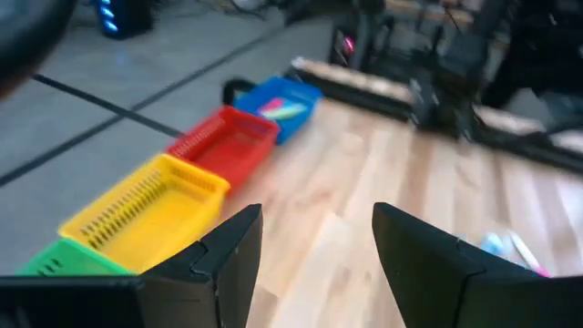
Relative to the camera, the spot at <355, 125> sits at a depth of 2.1 feet.
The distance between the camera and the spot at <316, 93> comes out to 2.0 feet.
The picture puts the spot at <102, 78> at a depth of 7.8 feet.
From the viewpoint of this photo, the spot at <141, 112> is 6.8 feet away.
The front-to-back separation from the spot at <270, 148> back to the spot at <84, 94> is 5.5 feet.
